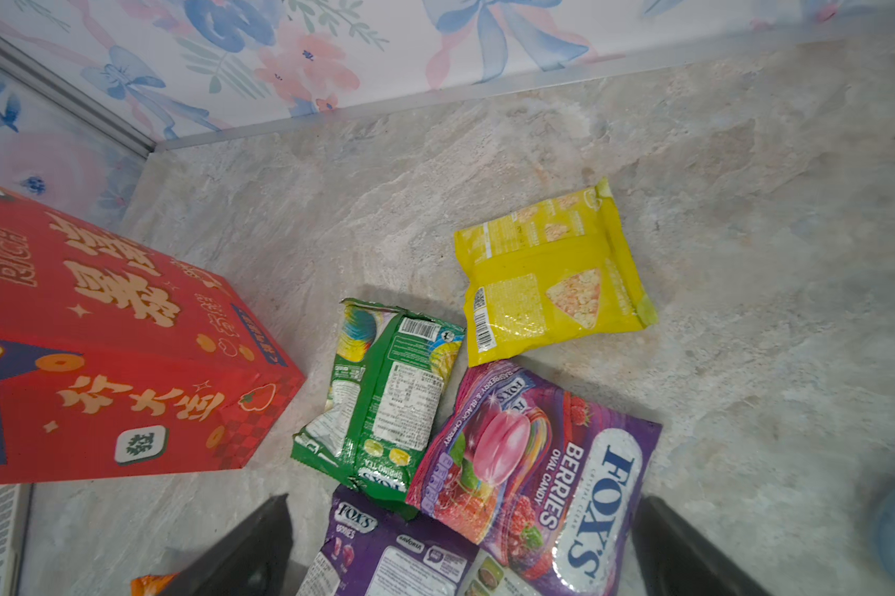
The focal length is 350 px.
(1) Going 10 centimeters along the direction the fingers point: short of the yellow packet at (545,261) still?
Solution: Yes.
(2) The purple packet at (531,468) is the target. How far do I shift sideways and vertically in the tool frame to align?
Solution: The gripper should go 4.9 centimeters to the right and 11.2 centimeters down.
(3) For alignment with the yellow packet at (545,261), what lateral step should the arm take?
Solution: It comes to 6.8 centimeters to the right.
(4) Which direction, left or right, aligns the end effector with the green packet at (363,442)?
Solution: Looks like left.
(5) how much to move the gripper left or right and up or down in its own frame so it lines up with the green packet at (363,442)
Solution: The alignment correction needed for the green packet at (363,442) in the gripper's own frame is 8.2 centimeters to the left and 13.5 centimeters down.
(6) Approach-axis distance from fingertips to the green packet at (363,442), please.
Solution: I'd say 15.9 centimeters.
